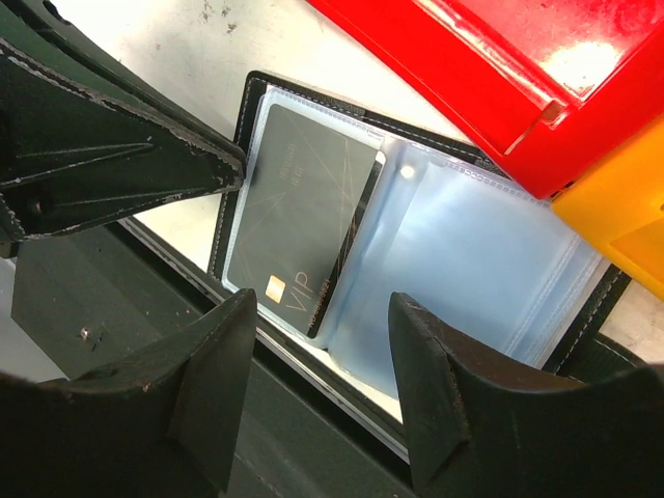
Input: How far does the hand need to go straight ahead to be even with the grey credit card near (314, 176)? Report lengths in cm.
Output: 4.6 cm
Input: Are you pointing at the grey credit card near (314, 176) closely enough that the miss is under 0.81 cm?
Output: no
